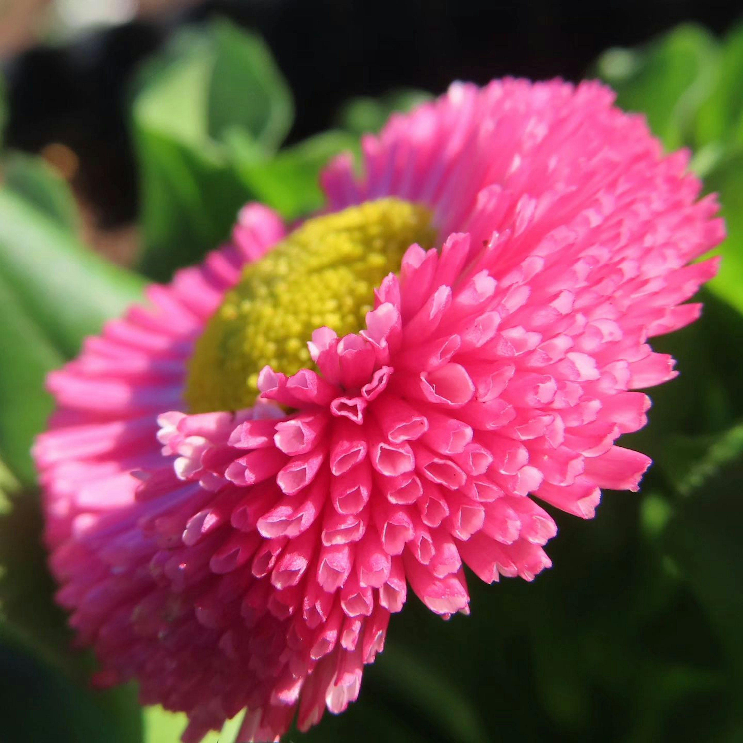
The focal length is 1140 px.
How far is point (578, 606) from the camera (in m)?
0.063
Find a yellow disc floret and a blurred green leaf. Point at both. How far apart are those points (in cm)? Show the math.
Yellow disc floret: at (300, 299), depth ≈ 5.3 cm
Blurred green leaf: at (197, 139), depth ≈ 9.0 cm
Difference across the image ≈ 1.8 cm
Depth difference = 9.0 - 5.3 = 3.7 cm
Straight-line distance = sqrt(difference across the image^2 + depth difference^2) = sqrt(1.8^2 + 3.7^2) = 4.1 cm
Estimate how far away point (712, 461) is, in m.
0.054
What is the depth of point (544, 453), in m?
0.045
